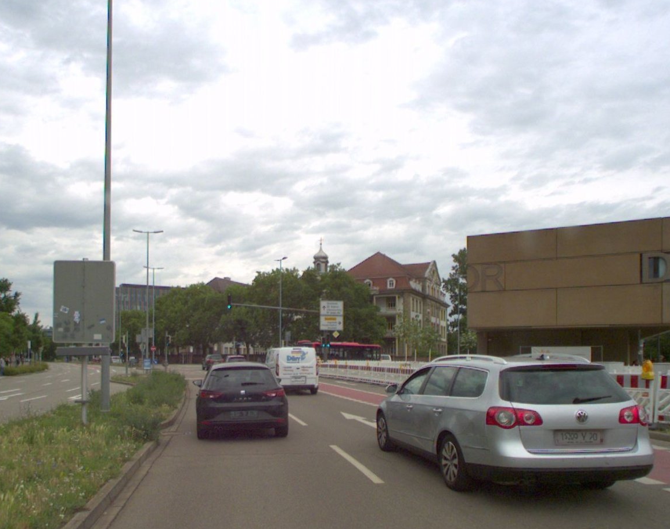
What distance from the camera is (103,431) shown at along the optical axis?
28.0ft

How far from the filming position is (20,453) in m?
6.54

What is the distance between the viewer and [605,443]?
541cm

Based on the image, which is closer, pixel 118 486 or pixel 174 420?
pixel 118 486

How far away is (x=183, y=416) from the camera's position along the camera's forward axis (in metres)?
14.0

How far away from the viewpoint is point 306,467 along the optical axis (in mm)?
7189

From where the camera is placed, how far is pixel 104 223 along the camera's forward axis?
12.9 meters

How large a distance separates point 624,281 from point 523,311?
13.8ft

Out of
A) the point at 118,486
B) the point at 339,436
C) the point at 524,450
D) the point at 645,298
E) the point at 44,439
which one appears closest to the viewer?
the point at 524,450

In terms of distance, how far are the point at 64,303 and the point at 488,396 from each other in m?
8.26

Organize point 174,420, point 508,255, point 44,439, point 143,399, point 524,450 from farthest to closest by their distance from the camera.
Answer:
point 508,255, point 143,399, point 174,420, point 44,439, point 524,450

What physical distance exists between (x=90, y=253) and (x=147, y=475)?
5.32 m

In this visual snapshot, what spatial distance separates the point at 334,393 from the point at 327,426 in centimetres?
1174

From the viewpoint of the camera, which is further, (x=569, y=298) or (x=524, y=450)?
(x=569, y=298)

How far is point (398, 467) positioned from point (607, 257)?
24.2 m

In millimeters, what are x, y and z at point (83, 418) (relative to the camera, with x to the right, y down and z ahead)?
(-5264, 3139, 10772)

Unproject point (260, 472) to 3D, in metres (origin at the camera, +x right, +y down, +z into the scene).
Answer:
(-0.95, 2.60, 6.84)

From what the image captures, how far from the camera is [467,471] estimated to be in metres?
5.89

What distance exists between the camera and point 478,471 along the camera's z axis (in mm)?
5731

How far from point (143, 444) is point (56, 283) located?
4.06 m

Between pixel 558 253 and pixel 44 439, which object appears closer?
pixel 44 439

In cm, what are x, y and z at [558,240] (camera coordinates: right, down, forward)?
(1020, -86, 2950)

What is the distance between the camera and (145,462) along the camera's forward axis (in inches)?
289
